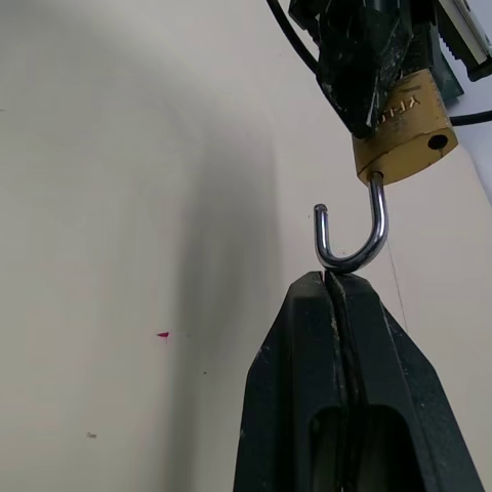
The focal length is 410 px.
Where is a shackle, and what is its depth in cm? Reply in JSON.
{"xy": [379, 220], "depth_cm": 9.7}
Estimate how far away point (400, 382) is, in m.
0.061
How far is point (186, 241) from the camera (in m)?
0.227
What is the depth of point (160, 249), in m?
0.212
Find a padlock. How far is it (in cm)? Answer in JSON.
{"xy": [405, 137], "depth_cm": 10.1}
